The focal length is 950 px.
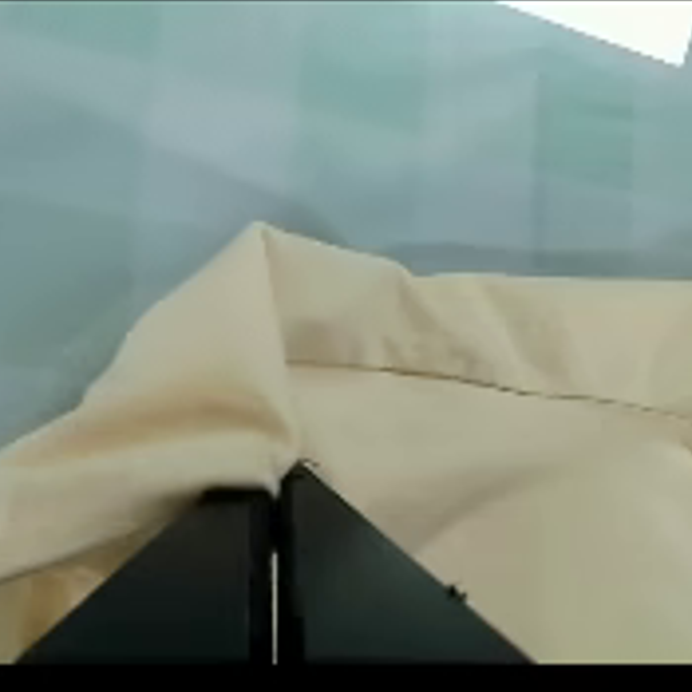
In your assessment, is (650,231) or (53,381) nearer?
(53,381)

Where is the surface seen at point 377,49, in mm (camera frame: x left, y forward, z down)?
(-9, 261, -81)

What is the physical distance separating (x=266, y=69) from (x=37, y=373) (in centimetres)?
9.8

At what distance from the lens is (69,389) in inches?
8.29

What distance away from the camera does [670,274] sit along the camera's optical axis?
30.2 cm

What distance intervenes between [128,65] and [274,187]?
0.152 feet

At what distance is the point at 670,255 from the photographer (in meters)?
0.303

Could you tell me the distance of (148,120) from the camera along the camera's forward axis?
8.94 inches

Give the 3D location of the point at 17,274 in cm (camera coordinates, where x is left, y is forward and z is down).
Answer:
(7.3, 20.8, -1.6)

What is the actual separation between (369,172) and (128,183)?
6.7 centimetres

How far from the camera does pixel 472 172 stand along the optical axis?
0.271m

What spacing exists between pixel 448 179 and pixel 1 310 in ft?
0.416

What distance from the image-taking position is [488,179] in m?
0.273

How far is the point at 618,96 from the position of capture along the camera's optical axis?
0.300 metres

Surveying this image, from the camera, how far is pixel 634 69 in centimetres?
30.5

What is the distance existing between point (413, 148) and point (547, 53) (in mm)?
60

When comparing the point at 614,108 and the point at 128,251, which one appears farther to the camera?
the point at 614,108

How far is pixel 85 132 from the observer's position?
0.719 feet

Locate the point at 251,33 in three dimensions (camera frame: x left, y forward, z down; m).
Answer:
(0.024, 0.243, -0.080)

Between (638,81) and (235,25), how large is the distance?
0.136m

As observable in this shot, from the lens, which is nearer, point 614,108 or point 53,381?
point 53,381
